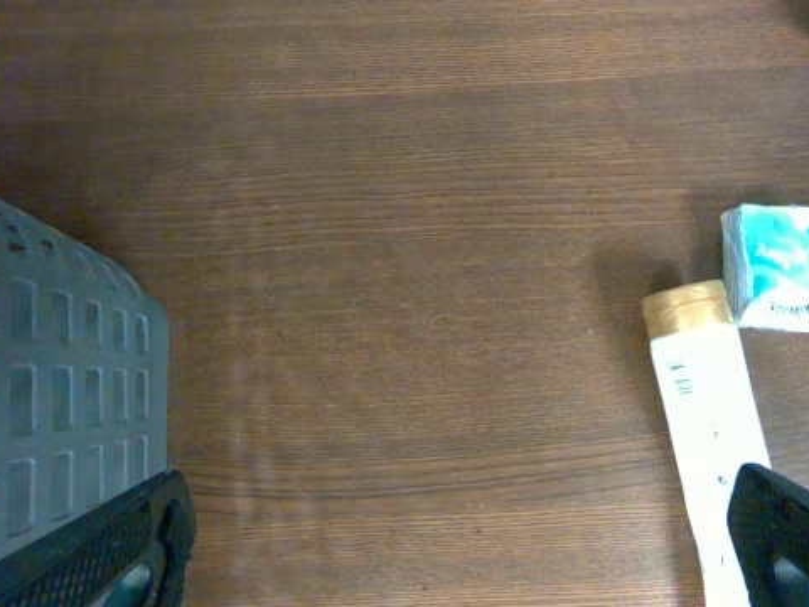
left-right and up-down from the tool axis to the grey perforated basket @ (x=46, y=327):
17 cm to the left; 3 cm down
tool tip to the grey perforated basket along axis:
12 cm
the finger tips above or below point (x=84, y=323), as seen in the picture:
below
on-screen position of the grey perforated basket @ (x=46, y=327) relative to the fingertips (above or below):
above
